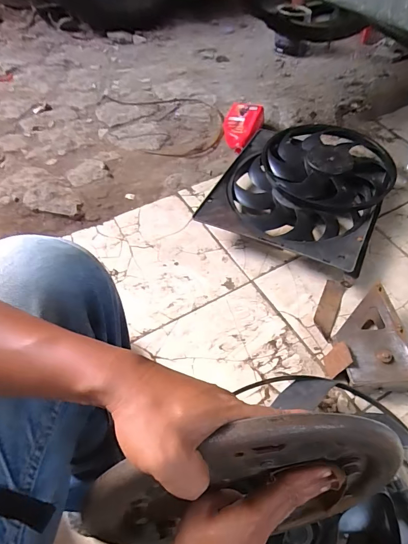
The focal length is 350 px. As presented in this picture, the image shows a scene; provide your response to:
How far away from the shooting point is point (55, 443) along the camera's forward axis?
351 millimetres

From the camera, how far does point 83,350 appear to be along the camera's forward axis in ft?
0.871

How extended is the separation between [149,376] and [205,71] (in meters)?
1.543

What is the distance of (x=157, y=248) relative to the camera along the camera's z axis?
962mm

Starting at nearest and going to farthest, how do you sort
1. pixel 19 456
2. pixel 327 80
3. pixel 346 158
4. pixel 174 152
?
1. pixel 19 456
2. pixel 346 158
3. pixel 174 152
4. pixel 327 80

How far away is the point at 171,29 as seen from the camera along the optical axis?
1.635 m

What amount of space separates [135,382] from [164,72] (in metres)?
1.509

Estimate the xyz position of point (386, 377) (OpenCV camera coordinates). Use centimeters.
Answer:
(34.8, 20.1, 60.2)

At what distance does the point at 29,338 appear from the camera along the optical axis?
271 mm

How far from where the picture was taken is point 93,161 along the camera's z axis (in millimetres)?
1182

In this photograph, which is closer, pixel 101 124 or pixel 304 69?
pixel 101 124

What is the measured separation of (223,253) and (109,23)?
1.213 m

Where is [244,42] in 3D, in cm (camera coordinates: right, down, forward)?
(18.7, -89.9, 154.7)

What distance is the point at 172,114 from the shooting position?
134.7 cm

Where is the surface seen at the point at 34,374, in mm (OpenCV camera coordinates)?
(-113, 74, 262)

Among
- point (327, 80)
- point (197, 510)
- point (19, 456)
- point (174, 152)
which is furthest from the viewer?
point (327, 80)

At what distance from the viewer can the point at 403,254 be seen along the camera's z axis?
86.2 cm

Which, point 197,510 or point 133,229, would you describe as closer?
point 197,510

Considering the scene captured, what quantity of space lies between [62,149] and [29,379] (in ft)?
3.614

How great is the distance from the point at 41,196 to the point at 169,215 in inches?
12.98

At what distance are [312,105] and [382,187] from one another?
487mm

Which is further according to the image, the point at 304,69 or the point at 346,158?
the point at 304,69

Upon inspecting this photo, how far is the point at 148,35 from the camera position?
163.0cm
